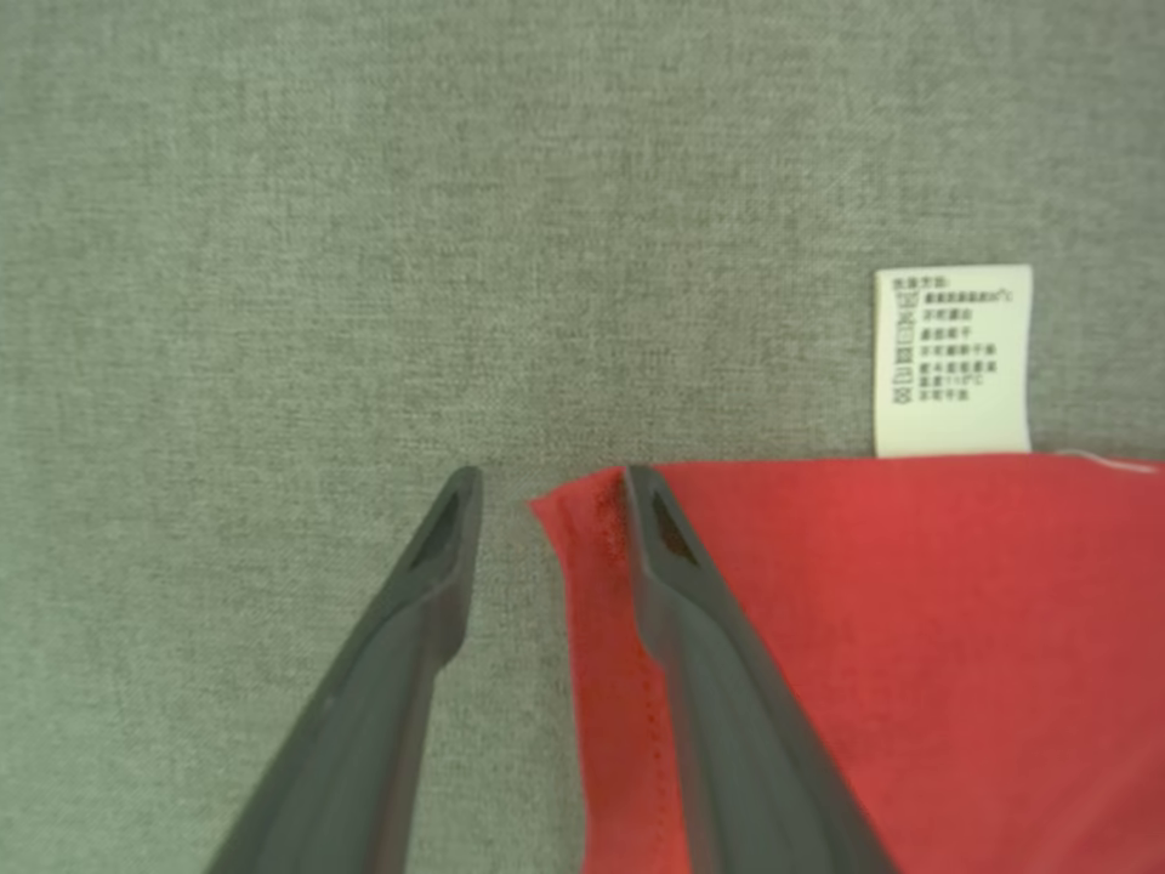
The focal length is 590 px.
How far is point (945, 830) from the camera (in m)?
0.10
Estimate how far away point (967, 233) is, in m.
0.09
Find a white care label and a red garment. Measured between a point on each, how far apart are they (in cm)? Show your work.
White care label: at (950, 396), depth ~ 9.2 cm
Red garment: at (1036, 617), depth ~ 10.2 cm
Gap across the image ~ 4.6 cm
Depth gap = 10.2 - 9.2 = 1.0 cm
Total distance = sqrt(gap across the image**2 + depth gap**2) = sqrt(4.6**2 + 1.0**2) = 4.7 cm
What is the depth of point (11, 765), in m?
0.12
